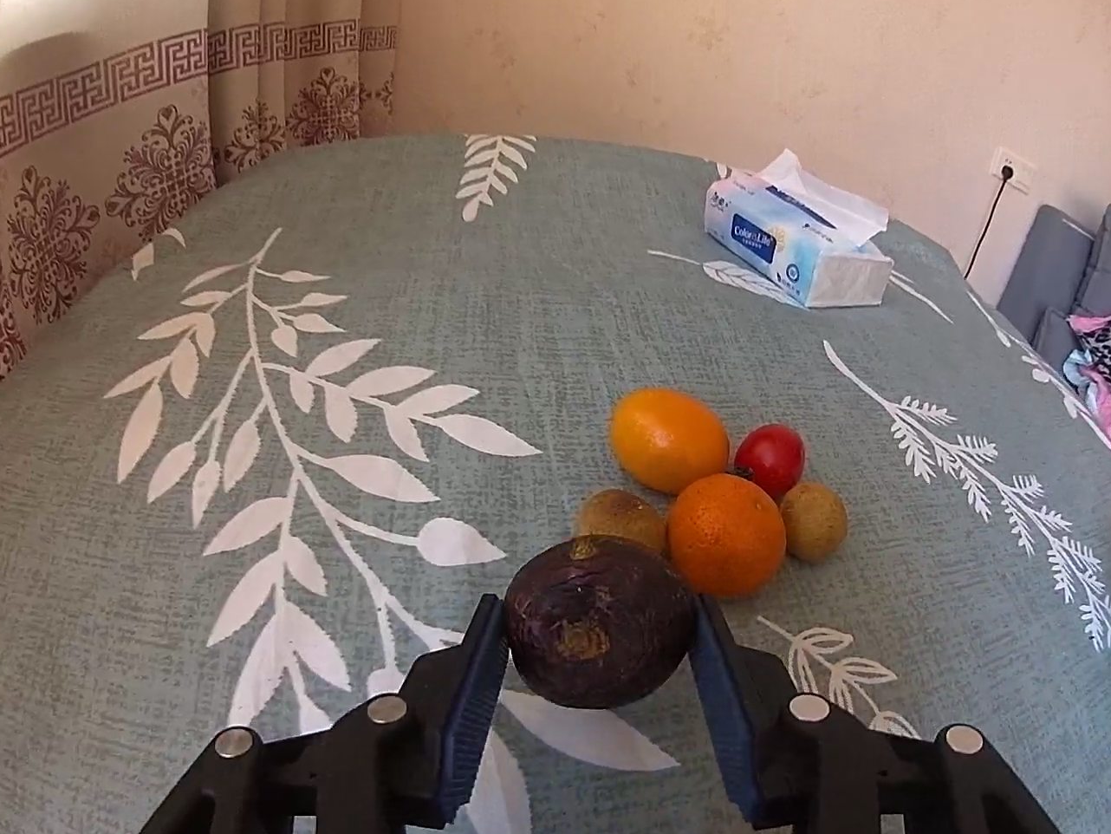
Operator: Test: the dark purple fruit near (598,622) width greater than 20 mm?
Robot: yep
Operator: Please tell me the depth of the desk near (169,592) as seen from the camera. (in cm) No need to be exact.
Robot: about 13 cm
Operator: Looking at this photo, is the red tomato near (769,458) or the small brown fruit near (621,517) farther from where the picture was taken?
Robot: the red tomato
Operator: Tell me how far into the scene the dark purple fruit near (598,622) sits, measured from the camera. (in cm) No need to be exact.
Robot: about 11 cm
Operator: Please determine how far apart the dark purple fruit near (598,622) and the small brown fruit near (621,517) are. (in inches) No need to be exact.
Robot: about 2 in
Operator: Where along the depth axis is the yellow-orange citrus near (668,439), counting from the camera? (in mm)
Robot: about 183 mm
